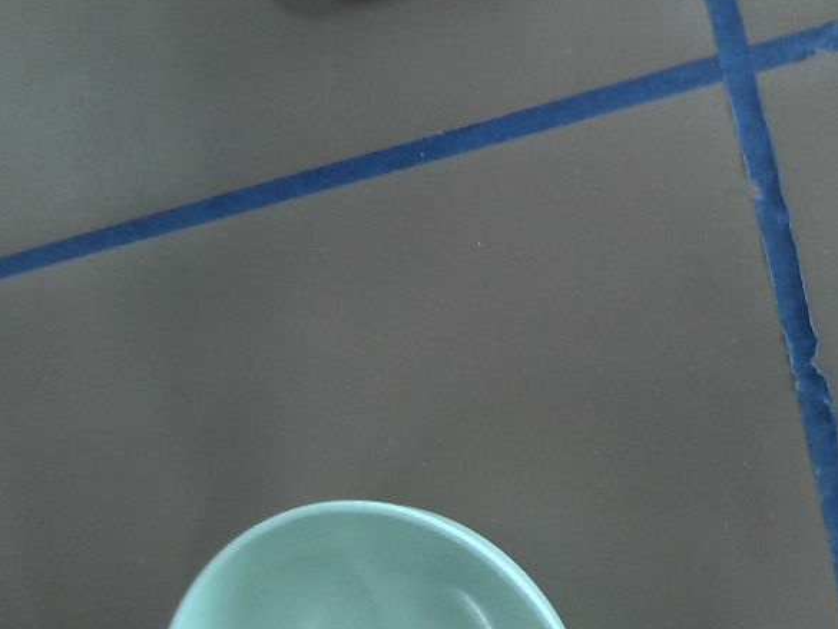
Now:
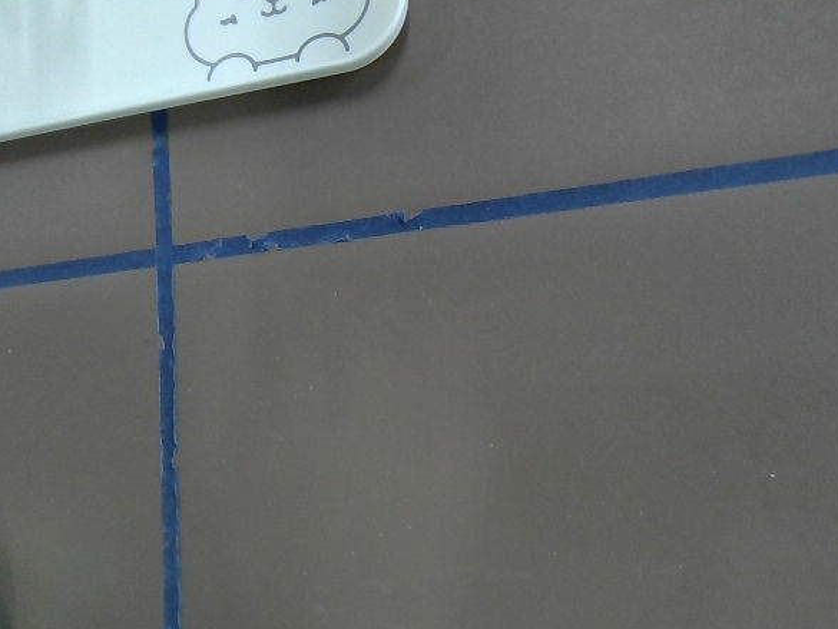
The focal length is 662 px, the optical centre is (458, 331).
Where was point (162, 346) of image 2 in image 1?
[759, 194]
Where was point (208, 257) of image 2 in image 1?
[818, 52]
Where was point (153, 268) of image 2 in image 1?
[722, 83]
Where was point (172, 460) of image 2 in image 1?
[813, 362]
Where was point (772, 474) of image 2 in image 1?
out of view
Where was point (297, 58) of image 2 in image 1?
out of view
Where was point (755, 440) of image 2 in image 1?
out of view
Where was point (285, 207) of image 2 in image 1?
out of view
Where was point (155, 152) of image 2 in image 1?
out of view
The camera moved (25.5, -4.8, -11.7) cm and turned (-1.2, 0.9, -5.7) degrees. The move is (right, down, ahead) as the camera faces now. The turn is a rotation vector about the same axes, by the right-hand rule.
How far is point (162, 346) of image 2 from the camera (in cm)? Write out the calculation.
In image 1: (759, 194)
Lens distortion: small
With the camera's turn undone = (759, 194) rotated by (1.2, -0.9, 5.7) degrees = (760, 211)
Parallax in x = 760 - 162 = 598 px
Pixels from centre = 760 - 458 = 302 px
Depth = (focal length * move right - pixels from centre * move ahead) / parallax = (662 * 25.5 - 302 * (-11.7)) / 598 = (16881 - (-3533.4)) / 598 = 20414.4 / 598 = 34.1 cm
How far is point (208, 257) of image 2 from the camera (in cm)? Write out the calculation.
In image 1: (818, 52)
Lens distortion: small
With the camera's turn undone = (818, 52) rotated by (1.2, -0.9, 5.7) degrees = (834, 75)
Parallax in x = 834 - 208 = 626 px
Pixels from centre = 834 - 458 = 376 px
Depth = (focal length * move right - pixels from centre * move ahead) / parallax = (662 * 25.5 - 376 * (-11.7)) / 626 = (16881 - (-4399.2)) / 626 = 21280.2 / 626 = 34.0 cm
